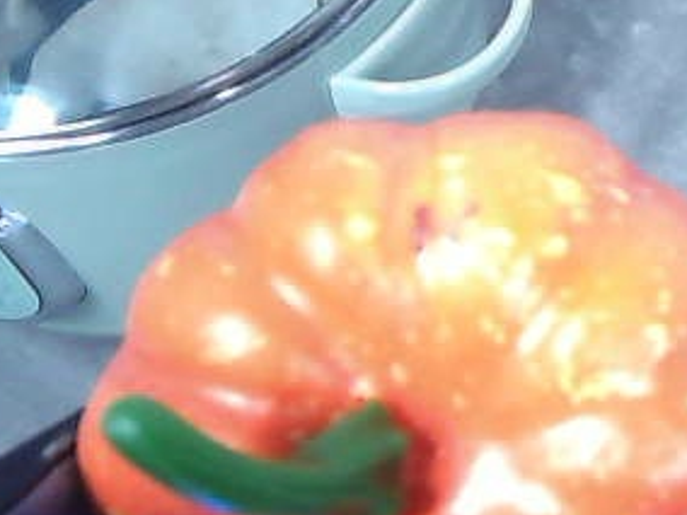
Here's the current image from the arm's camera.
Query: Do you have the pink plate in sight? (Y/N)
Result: N
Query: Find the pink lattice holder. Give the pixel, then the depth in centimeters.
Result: I can't spot any pink lattice holder.
